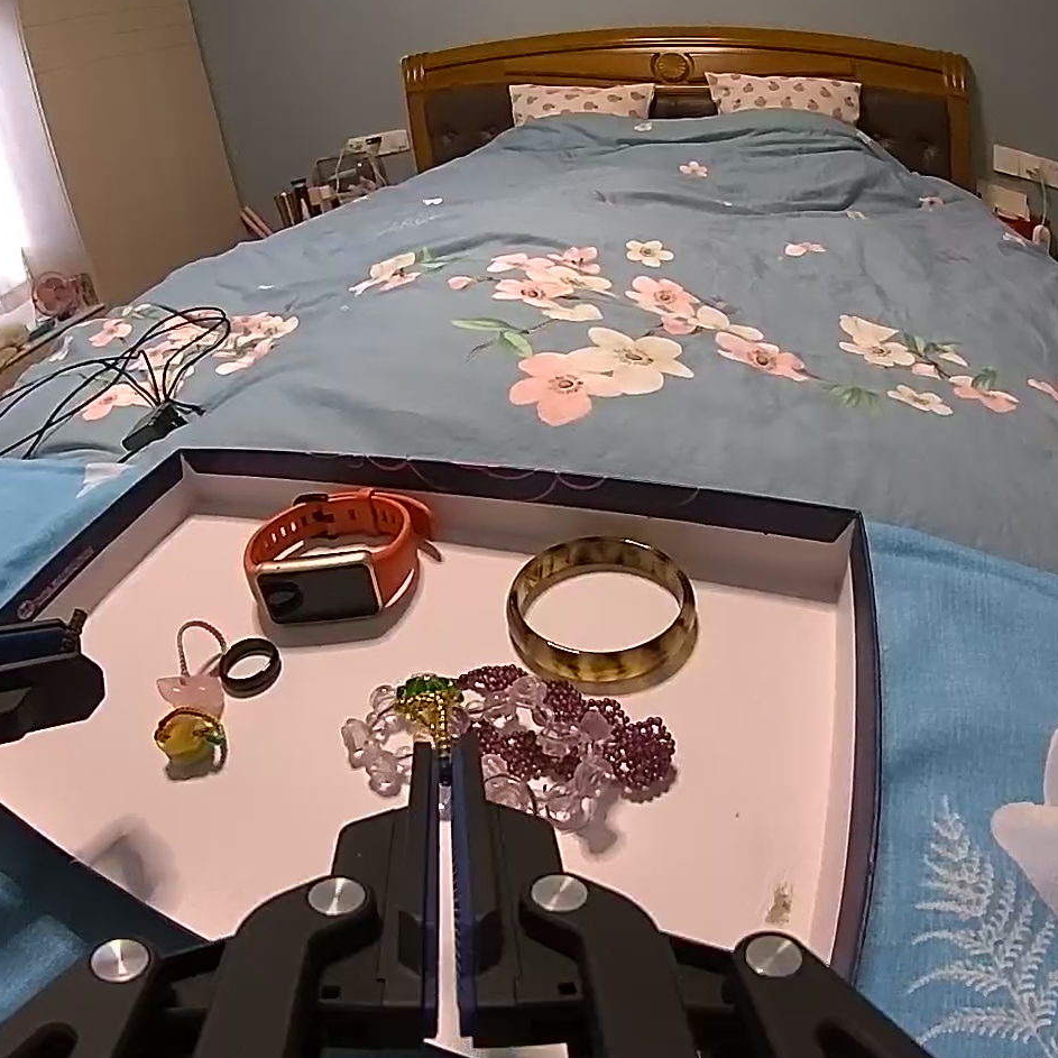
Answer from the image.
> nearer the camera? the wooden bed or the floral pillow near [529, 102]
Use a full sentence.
Between the wooden bed and the floral pillow near [529, 102], the lens is nearest to the wooden bed.
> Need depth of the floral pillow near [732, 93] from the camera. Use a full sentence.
The floral pillow near [732, 93] has a depth from the camera of 137.6 centimeters.
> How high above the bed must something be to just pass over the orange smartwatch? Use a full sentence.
The top of the orange smartwatch is 2.4 centimeters above the bed.
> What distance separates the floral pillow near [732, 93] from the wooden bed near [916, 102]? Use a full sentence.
The distance separating the floral pillow near [732, 93] and the wooden bed near [916, 102] is roughly 55.2 centimeters.
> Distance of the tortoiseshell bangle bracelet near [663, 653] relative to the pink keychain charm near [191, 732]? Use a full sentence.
The direct distance between the pink keychain charm near [191, 732] and the tortoiseshell bangle bracelet near [663, 653] works out to 14.7 centimeters.
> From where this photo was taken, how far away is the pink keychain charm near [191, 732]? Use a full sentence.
The pink keychain charm near [191, 732] appears at a camera distance of 20.3 centimeters.
